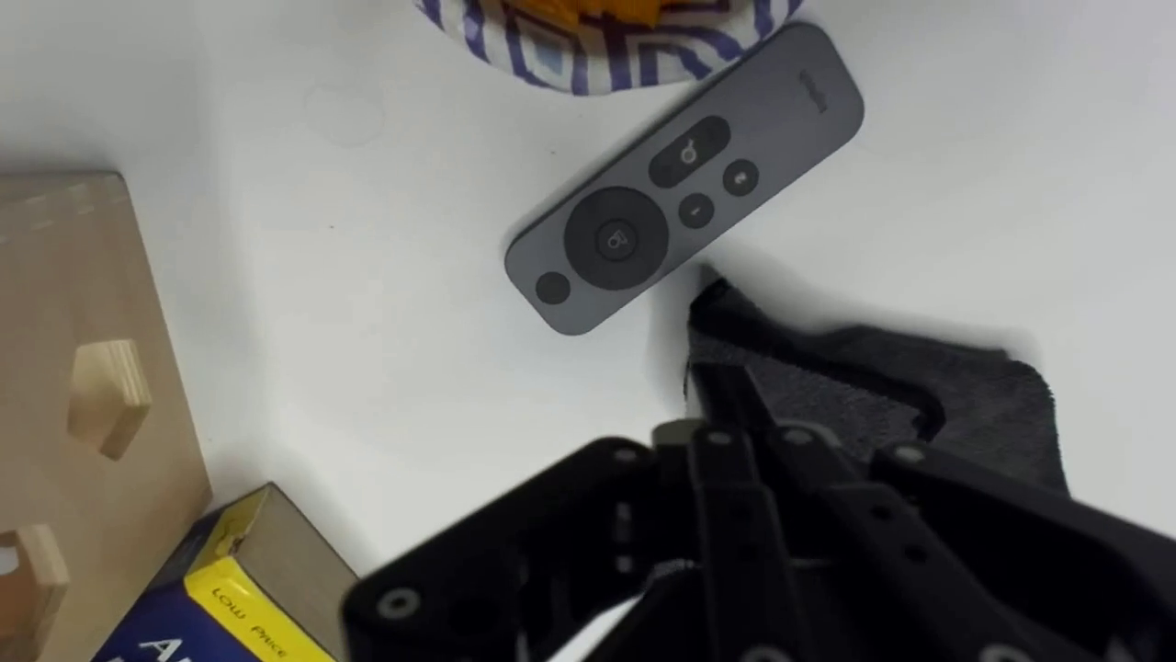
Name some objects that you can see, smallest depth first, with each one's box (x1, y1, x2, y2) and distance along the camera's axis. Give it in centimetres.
blue and white bowl: [413, 0, 800, 95], 20.0 cm
wooden shape sorter box: [0, 173, 210, 662], 22.4 cm
gray remote control: [505, 24, 864, 335], 23.9 cm
black cloth: [689, 280, 1068, 492], 25.1 cm
blue and yellow book: [93, 484, 356, 662], 25.6 cm

